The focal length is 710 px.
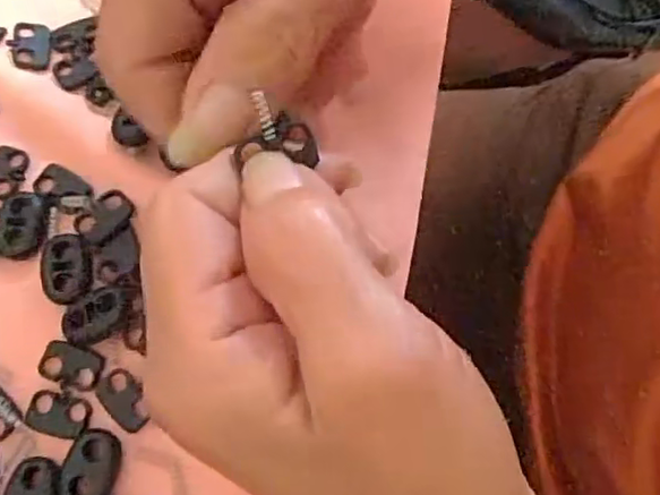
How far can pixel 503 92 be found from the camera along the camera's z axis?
0.60 meters

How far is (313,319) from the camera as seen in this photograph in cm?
12.7

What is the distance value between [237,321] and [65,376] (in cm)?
9.3

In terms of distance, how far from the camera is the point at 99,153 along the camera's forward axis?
226 millimetres

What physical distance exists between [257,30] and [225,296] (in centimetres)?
5.9

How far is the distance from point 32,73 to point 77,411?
11.4 centimetres

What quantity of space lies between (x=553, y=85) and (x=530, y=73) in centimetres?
2.1

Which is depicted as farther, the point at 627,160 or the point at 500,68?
the point at 500,68

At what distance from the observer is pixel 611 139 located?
1.199 ft

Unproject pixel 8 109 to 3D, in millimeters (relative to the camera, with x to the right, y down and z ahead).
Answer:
(-106, -46, 231)

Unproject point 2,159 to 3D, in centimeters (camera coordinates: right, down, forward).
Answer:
(-10.6, -2.9, 22.6)

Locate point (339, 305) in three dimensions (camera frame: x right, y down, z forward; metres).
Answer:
(0.002, 0.010, 0.128)

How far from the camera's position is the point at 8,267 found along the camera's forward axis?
214 mm

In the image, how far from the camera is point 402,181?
0.23 meters

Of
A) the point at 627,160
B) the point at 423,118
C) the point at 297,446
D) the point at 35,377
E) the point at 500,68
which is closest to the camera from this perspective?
the point at 297,446

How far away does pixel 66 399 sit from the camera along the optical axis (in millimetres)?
202

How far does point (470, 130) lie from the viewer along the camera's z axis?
601mm

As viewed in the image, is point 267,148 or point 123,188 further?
point 123,188

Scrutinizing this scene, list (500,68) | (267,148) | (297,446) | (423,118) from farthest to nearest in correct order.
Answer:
(500,68) → (423,118) → (267,148) → (297,446)

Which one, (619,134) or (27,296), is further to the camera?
(619,134)

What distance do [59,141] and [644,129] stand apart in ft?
0.91

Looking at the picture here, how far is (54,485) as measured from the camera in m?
0.19

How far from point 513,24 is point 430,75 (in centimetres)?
39.6
